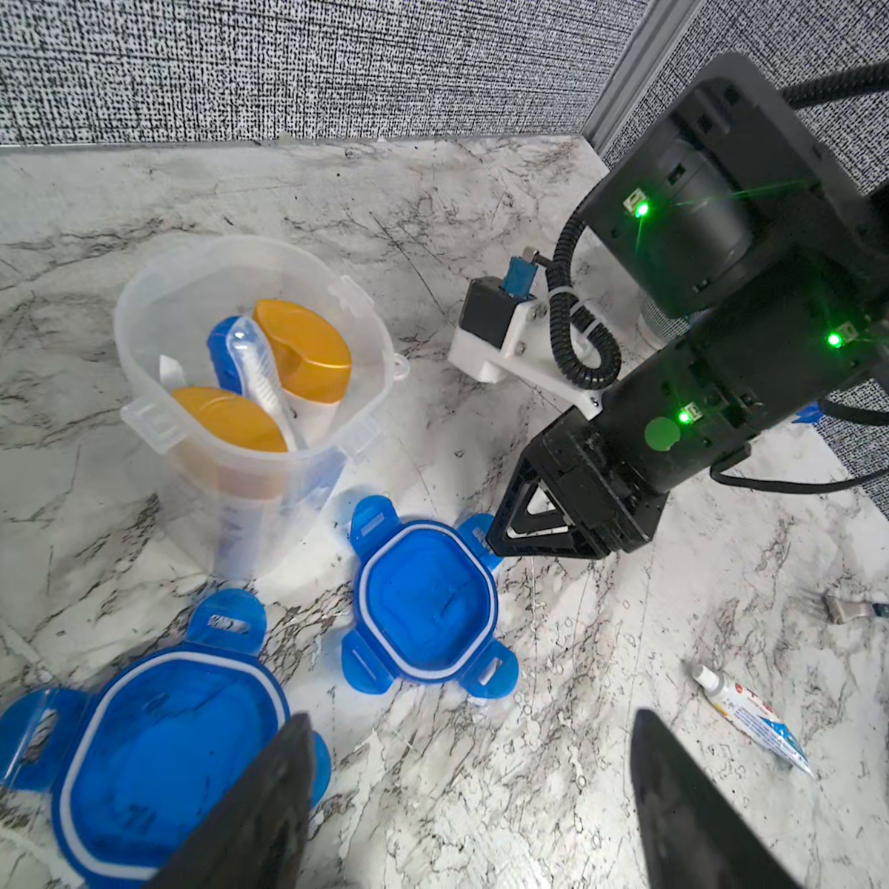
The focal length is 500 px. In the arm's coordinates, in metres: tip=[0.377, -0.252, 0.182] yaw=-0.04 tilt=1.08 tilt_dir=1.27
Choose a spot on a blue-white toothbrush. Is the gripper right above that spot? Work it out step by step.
Blue-white toothbrush: pixel (252, 368)
Spot straight below the gripper: (303, 762)
Gap right in the picture ≈ -0.055 m
Gap up in the picture ≈ 0.098 m
Picture right, in the arm's axes = (cos(yaw), sin(yaw)) = (cos(-0.04), sin(-0.04)) = (0.999, -0.040)
Picture up, in the arm's axes = (-sin(yaw), cos(yaw)) = (0.040, 0.999)
Move = gap right × picture right + gap up × picture up = -0.055 × (0.999, -0.040) + 0.098 × (0.040, 0.999) = (-0.051, 0.100) m
Target = tip + move = (0.377, -0.252) + (-0.051, 0.100) = (0.326, -0.152) m
Length of the move = √((-0.051)² + 0.100²) = 0.112 m
Lined up (within 0.02 m)? 0.112 ≥ 0.02, so no
